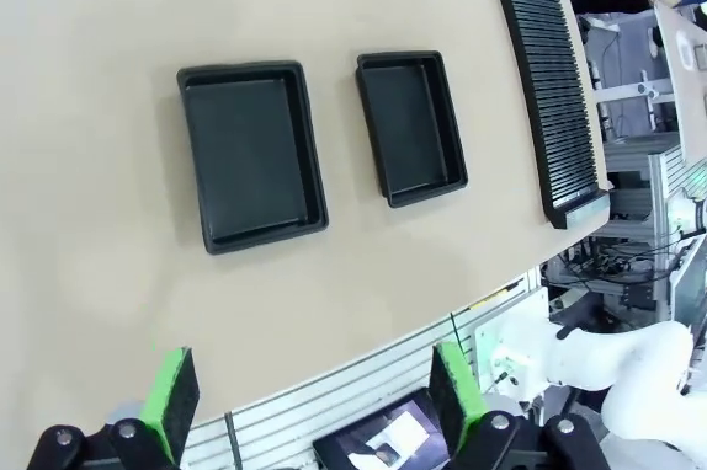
the depth move for the long black ribbed rack at (572, 193) to reach the shallow black rectangular plastic tray at (248, 111), relative to the camera, is closer
If the shallow black rectangular plastic tray at (248, 111) were picked up and set down at the long black ribbed rack at (572, 193), it would have traveled across the image to the right.
The way the long black ribbed rack at (572, 193) must go, vertically in the frame, to land at the shallow black rectangular plastic tray at (248, 111) is up.
